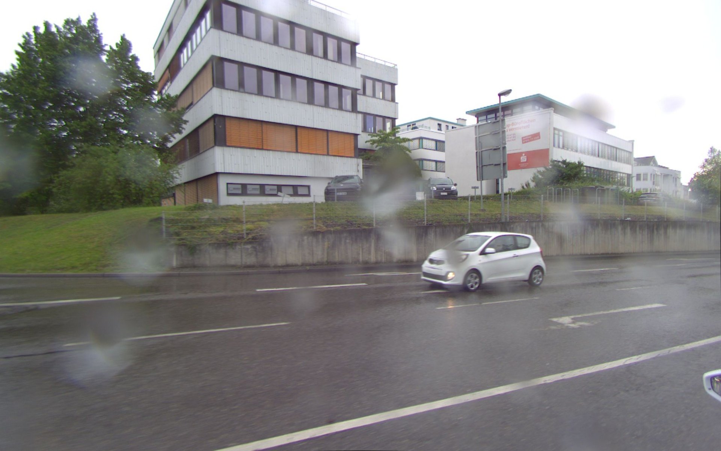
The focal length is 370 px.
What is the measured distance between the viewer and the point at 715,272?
44.5ft

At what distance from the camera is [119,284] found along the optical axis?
38.1ft

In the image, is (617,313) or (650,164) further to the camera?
(650,164)

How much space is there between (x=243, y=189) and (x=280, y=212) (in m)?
8.89

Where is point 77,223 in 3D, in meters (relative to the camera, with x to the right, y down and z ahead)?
(-10.62, -0.16, 13.76)

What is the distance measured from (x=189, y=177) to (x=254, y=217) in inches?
574

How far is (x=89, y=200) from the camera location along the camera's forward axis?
16770mm

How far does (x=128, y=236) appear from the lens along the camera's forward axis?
40.9 feet

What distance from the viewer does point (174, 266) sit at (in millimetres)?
11800

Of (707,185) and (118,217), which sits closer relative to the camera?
(118,217)

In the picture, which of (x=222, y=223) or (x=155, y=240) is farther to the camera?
(x=222, y=223)

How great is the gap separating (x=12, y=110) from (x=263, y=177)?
12243mm

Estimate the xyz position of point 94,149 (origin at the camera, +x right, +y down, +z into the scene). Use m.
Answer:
(-11.84, -3.35, 16.26)

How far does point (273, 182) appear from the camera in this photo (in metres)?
23.8

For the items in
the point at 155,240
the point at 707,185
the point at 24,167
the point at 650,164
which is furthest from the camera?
the point at 650,164

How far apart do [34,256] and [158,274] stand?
4244 millimetres

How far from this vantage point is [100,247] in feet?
39.4

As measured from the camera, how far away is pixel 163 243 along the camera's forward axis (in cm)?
1181

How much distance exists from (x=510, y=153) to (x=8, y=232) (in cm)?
4234

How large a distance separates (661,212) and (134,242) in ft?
101

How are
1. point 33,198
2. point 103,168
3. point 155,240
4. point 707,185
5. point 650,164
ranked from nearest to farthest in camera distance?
point 155,240
point 103,168
point 33,198
point 707,185
point 650,164

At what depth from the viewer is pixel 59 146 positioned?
17772mm

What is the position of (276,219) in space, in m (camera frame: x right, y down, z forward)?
(-3.28, -0.32, 14.00)
